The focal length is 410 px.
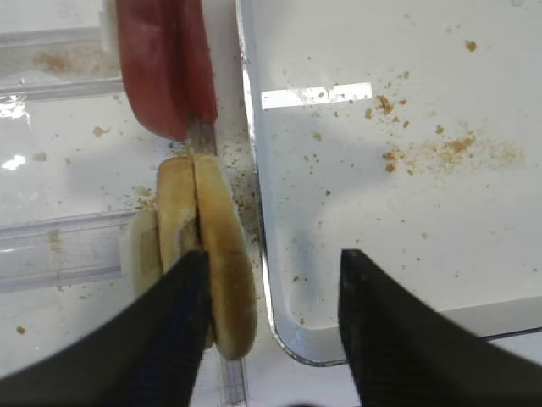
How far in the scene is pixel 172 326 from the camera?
0.09m

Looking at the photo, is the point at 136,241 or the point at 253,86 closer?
the point at 136,241

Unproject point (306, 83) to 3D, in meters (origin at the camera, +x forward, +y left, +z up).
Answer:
(0.241, -0.020, 0.058)

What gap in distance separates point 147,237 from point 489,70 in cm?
22.0

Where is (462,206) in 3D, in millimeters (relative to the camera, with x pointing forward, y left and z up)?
(253, -116, -14)

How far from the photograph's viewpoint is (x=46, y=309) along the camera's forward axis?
0.23 metres

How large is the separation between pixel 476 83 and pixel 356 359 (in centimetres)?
20.8

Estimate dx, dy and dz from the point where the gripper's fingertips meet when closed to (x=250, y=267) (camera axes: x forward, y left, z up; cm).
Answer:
(2.7, 0.9, -0.2)

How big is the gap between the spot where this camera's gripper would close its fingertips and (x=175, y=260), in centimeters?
4.9

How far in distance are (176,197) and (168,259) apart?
0.02 metres

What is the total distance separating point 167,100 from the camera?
177 millimetres

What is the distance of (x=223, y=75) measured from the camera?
237mm

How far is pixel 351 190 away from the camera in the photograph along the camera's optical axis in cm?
24.5

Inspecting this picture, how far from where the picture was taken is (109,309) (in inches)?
9.16

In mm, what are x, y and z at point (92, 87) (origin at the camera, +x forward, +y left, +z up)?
(230, 99, 53)

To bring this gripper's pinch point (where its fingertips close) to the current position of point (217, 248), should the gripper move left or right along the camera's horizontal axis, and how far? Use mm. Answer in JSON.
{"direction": "left", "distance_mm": 20}

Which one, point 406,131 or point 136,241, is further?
point 406,131

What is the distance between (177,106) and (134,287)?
0.08m

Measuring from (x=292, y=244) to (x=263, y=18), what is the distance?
131 mm

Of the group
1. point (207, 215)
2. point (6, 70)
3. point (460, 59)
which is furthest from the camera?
point (460, 59)

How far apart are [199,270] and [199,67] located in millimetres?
103

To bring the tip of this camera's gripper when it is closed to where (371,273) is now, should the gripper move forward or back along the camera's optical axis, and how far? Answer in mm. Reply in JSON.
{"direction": "back", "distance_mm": 21}

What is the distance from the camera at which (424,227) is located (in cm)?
25.1

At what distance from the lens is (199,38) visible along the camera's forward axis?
17.6 centimetres

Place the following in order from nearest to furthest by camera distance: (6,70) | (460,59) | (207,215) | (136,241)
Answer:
1. (207,215)
2. (136,241)
3. (6,70)
4. (460,59)

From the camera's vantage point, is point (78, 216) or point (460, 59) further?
point (460, 59)

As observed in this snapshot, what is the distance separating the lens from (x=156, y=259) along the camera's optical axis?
184 mm
